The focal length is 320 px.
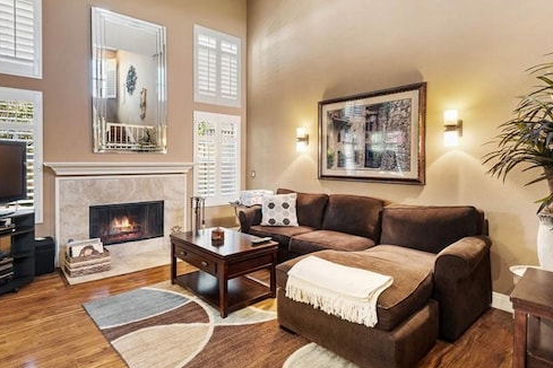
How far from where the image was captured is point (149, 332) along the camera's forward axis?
239cm

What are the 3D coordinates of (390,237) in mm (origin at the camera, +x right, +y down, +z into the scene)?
(1201, 574, 3541)

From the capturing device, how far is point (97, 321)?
2.51 m

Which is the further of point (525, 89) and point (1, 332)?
point (525, 89)

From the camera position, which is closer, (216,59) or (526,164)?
(526,164)

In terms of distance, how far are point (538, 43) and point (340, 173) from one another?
2.23 m

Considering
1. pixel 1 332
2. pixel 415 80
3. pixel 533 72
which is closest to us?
pixel 1 332

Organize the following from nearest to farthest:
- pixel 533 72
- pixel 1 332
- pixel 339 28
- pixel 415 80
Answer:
pixel 1 332 < pixel 533 72 < pixel 415 80 < pixel 339 28

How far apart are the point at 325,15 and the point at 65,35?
3.41 meters

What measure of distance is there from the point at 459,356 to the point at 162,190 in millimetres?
3941

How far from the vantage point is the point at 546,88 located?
2.63 meters

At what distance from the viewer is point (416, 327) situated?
6.91 feet

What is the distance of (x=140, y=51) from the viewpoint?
4413 millimetres

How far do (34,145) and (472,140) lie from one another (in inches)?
188

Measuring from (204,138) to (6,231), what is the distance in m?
2.99

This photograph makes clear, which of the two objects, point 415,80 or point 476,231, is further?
point 415,80

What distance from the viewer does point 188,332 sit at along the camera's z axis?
7.92 ft

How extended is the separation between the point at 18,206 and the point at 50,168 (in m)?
0.54

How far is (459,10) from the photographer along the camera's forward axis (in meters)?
3.34

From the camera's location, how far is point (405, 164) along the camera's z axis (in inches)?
147

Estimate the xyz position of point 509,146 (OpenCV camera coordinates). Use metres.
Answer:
(2.08, -0.34, 3.10)

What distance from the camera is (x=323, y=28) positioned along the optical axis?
4.53 meters

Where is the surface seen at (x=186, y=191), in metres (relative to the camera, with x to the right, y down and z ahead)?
(-1.45, 0.12, 4.95)
